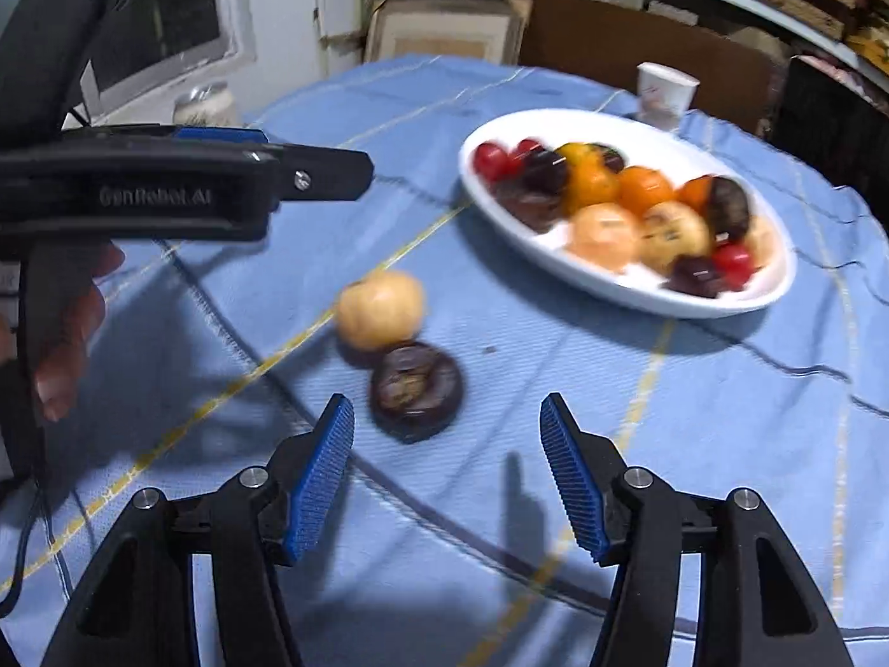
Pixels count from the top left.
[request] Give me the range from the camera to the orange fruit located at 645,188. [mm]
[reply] 224mm.
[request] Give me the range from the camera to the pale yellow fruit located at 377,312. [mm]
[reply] 160mm.
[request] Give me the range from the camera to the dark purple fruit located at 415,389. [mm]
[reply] 150mm.
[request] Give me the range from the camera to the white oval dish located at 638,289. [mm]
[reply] 165mm.
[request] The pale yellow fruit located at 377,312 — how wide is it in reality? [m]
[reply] 0.041m.
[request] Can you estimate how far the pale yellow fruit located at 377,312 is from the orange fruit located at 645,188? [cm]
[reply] 18.7cm.
